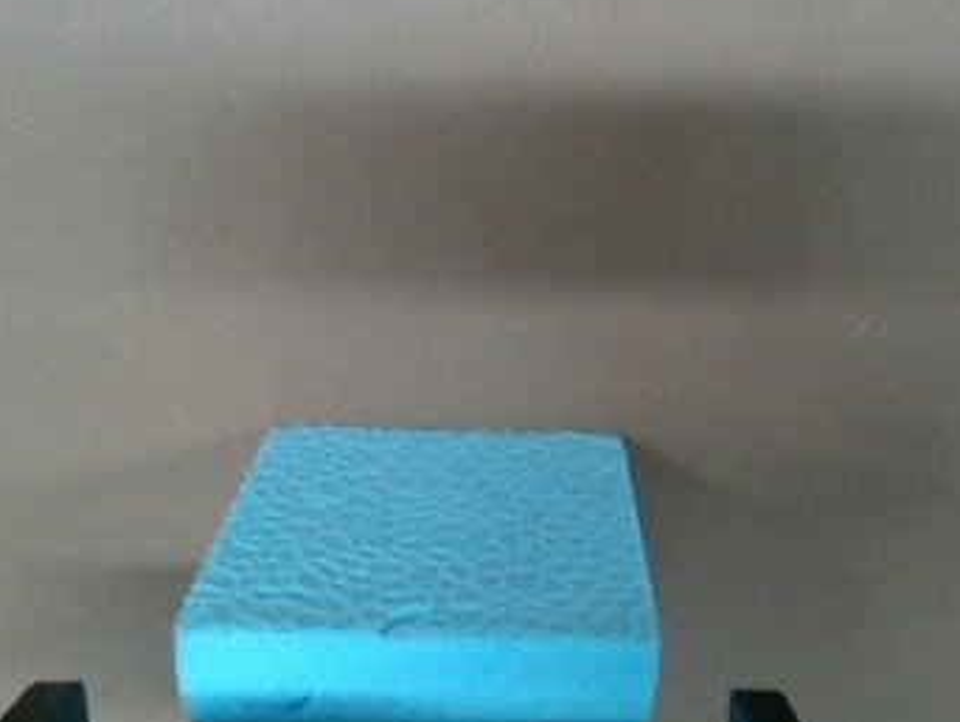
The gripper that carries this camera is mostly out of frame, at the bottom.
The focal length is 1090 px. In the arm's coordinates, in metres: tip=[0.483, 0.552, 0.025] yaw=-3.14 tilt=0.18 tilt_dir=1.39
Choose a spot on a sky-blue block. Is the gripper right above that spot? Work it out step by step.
Sky-blue block: pixel (416, 630)
Where the gripper would land: (418, 714)
Offset right in the image: about 0.002 m
Offset up in the image: about 0.028 m
Image right, in the arm's axes = (cos(yaw), sin(yaw)) = (cos(-3.14), sin(-3.14)) = (-1.000, -0.002)
Image up, in the arm's axes = (-sin(yaw), cos(yaw)) = (0.002, -1.000)
Move = offset right * image right + offset up * image up = 0.002 * (-1.000, -0.002) + 0.028 * (0.002, -1.000) = (-0.002, -0.028) m
New position = tip + move = (0.483, 0.552) + (-0.002, -0.028) = (0.481, 0.524) m
Length of the move = sqrt((-0.002)^2 + (-0.028)^2) = 0.028 m
Lined up (within 0.02 m)? 0.028 >= 0.02, so no
